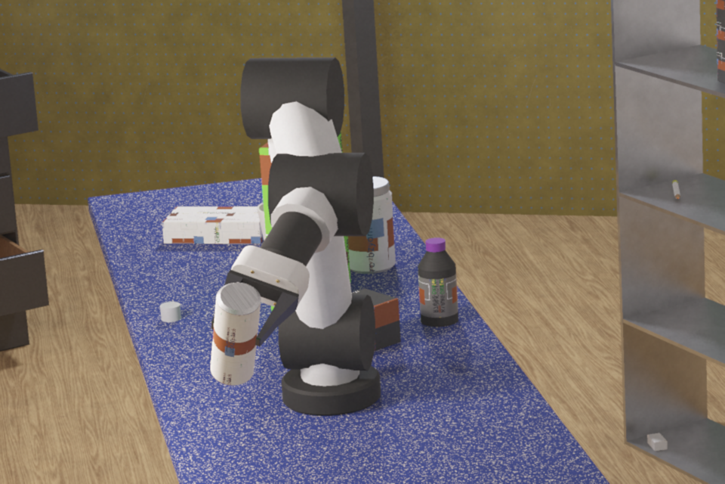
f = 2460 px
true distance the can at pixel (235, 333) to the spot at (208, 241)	1.29 m.
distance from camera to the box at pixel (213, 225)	4.20 m.
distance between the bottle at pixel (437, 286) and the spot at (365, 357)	0.33 m.
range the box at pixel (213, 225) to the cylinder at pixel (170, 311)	0.40 m.
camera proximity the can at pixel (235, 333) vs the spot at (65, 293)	The can at pixel (235, 333).
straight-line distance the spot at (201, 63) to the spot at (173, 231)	2.33 m.
